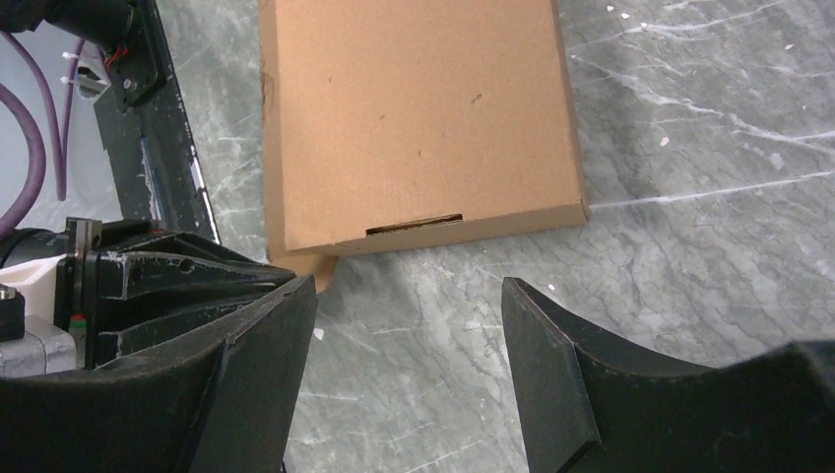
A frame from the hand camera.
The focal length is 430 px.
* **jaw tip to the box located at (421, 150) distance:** 114 mm
